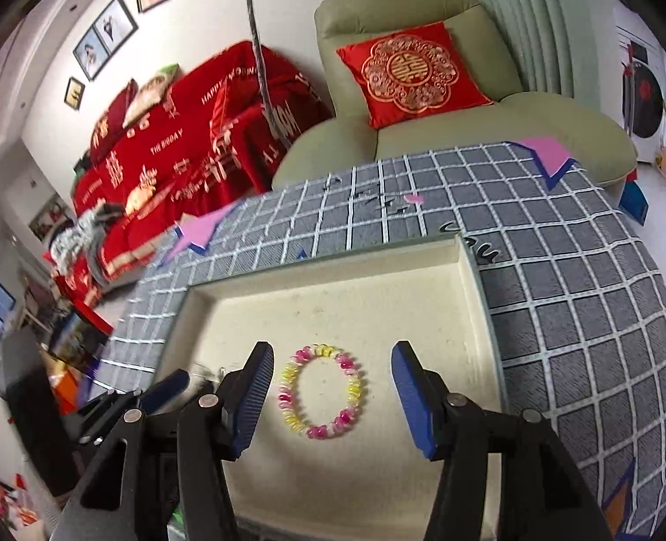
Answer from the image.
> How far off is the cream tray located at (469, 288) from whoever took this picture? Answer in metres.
Roughly 0.186 m from the viewpoint.
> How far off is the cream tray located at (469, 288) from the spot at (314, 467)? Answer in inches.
6.7 in
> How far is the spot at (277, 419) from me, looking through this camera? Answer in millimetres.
Maybe 180 mm.
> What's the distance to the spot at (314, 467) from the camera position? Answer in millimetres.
I'd say 147 mm.
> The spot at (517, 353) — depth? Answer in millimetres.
The depth is 150 mm.
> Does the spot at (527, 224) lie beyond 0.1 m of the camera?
Yes.
